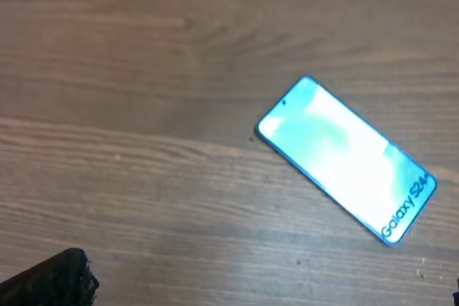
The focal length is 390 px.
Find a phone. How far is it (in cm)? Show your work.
Location: (359, 167)
Endpoints: (279, 101), (417, 216)
Apparent size = √((417 − 279)² + (216 − 101)²) = 180 px
Physical size ≈ 15.8 cm
Depth = focal length × physical size / apparent size = 390 × 15.8 / 180 = 34.2 cm
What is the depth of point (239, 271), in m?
0.314
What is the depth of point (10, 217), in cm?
30.7
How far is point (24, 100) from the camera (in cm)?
34.0
